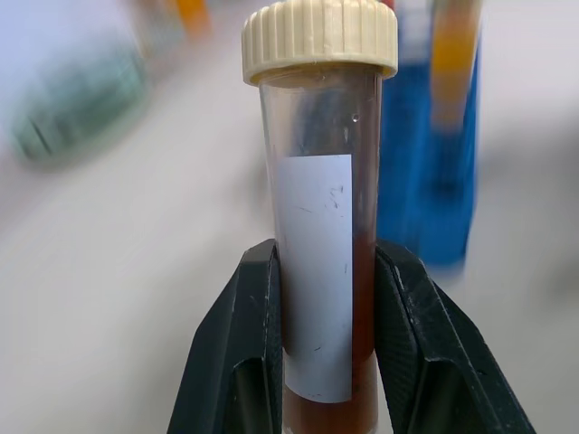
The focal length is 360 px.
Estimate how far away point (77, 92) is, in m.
0.422
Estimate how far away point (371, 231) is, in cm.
7.9
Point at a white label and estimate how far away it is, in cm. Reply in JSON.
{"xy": [314, 184], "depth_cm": 7.2}
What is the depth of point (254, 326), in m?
0.062
